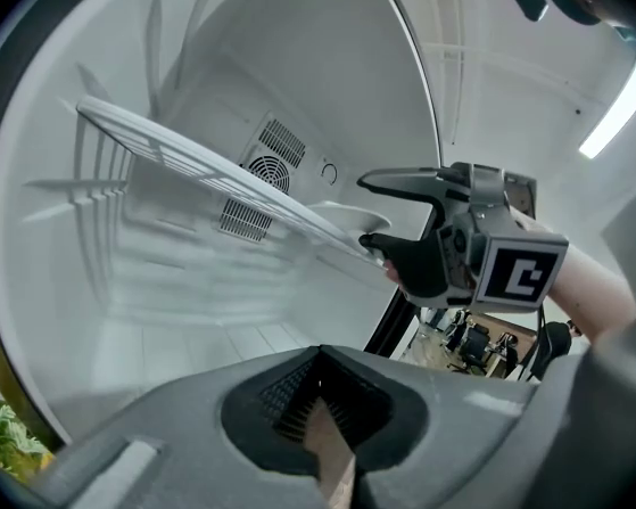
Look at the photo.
The spot at pixel (294, 182) sits 0.304 m from the camera.
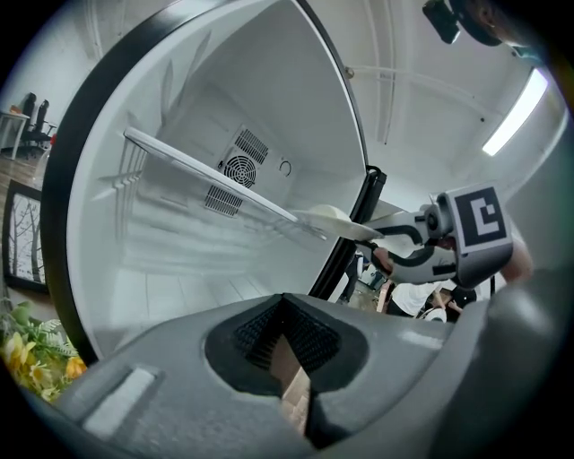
The fan grille at (242, 146) sits 0.273 m from the camera.
